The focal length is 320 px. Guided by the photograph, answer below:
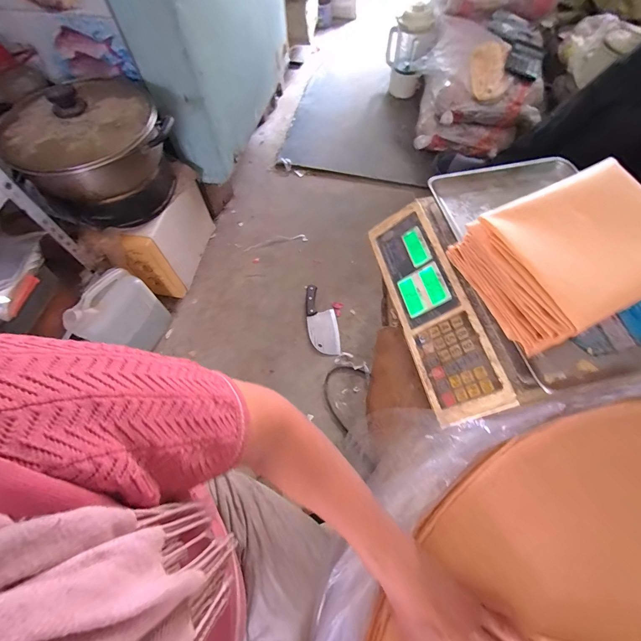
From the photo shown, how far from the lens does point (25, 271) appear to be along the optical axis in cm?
64.2

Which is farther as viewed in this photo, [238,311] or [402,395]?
[238,311]

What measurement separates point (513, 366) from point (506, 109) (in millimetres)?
1195

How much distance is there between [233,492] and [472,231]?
0.464 m

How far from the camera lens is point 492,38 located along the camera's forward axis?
1.158 m

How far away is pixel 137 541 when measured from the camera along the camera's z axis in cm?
14.3

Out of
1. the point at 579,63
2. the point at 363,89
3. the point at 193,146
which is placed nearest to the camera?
the point at 193,146

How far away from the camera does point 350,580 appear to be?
371 mm

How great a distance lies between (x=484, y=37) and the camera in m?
1.164

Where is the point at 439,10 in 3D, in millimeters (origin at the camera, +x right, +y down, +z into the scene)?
(466, -1211, 1259)

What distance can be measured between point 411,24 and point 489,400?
156.0 cm

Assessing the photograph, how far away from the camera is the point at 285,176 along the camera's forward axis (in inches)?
52.34

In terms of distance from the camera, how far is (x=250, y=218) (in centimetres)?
123.3

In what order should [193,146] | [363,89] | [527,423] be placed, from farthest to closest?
[363,89], [193,146], [527,423]

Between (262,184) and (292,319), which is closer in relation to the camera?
(292,319)

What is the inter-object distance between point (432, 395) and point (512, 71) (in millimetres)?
1308

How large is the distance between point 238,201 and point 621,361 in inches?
48.29

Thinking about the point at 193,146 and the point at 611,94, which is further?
the point at 193,146

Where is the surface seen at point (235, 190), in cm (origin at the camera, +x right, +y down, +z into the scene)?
(-33.3, -50.9, 126.0)

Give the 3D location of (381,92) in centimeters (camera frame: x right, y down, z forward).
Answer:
(28.7, -107.5, 151.8)

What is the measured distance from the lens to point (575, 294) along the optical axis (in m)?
0.317

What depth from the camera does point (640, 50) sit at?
2.082ft

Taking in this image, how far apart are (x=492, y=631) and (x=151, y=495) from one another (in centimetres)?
34.7
